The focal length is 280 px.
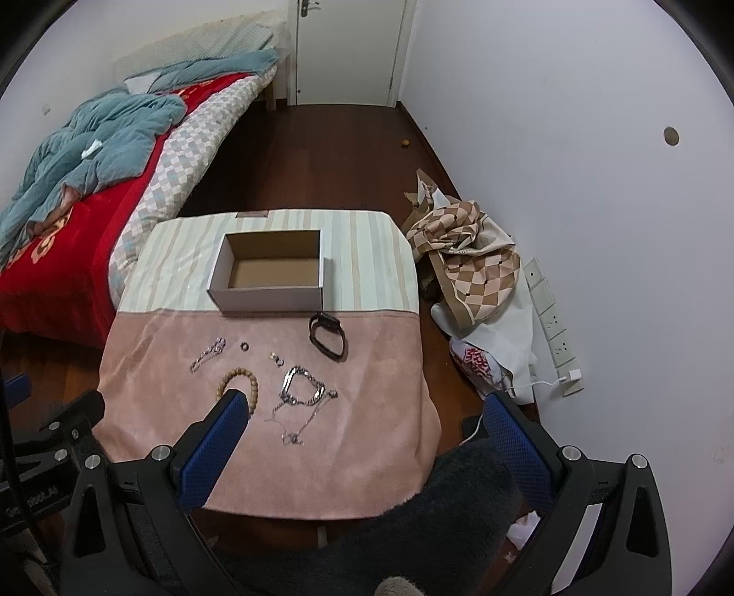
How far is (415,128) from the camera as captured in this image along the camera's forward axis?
169.1cm

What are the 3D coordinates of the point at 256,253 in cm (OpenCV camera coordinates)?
(-20.0, -10.6, 48.5)

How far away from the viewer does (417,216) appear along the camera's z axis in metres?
0.963

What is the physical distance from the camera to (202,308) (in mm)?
434

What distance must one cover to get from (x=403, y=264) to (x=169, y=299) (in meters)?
0.453

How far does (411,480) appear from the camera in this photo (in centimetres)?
34.2

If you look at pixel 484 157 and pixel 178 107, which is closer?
pixel 178 107

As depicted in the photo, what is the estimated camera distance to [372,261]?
52.0cm

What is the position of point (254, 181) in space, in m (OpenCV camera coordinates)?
(-0.581, -0.684, 1.290)

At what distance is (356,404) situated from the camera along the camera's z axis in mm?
392

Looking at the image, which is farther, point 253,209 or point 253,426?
point 253,209

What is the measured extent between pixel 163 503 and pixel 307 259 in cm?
48.8

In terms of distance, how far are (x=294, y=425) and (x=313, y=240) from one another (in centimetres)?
30.5

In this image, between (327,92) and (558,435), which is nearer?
(558,435)

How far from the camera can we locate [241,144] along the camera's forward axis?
1.489 metres

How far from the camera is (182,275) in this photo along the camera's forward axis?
45.9 centimetres

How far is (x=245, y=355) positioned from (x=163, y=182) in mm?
591

